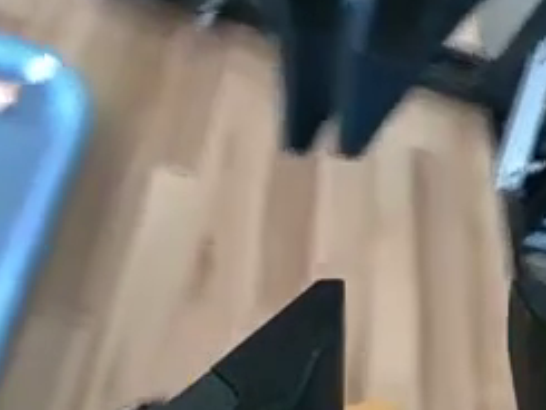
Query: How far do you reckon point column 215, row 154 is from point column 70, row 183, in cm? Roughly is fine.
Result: 12 cm
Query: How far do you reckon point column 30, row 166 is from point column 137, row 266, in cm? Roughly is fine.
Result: 11 cm
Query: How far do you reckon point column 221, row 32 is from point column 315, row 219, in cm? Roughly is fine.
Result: 22 cm
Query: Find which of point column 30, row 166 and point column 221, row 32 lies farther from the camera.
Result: point column 221, row 32
